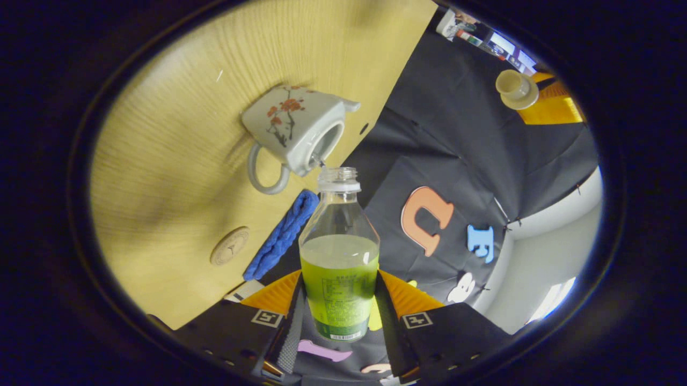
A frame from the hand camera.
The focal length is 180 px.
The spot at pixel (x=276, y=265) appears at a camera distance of 606 millimeters.
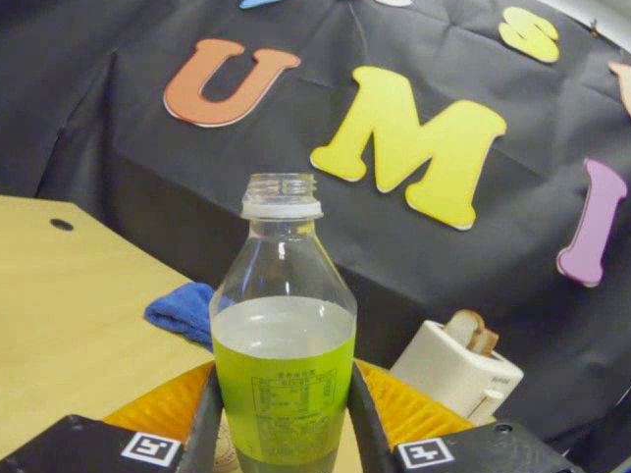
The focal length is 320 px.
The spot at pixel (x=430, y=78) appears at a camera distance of 638 millimeters.
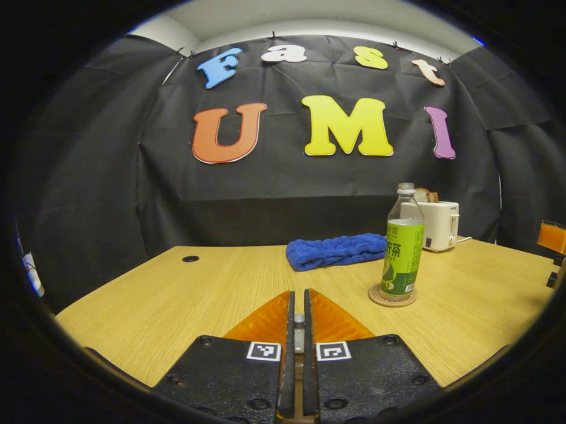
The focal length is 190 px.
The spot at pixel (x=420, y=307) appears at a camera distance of 191 millimeters.
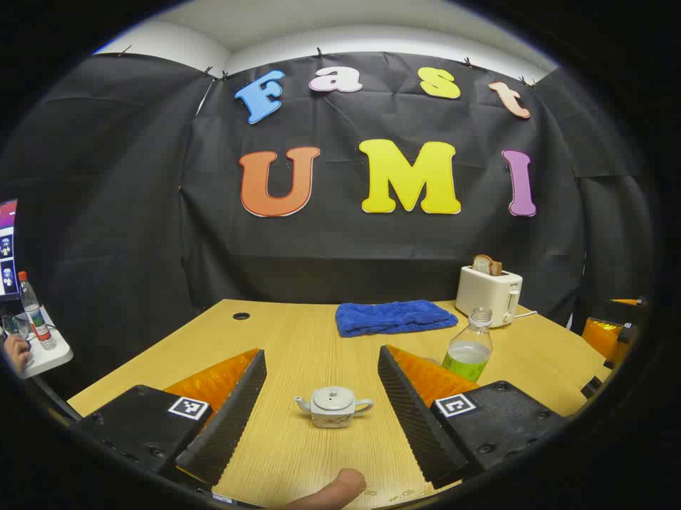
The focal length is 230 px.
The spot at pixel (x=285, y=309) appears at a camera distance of 697 millimeters.
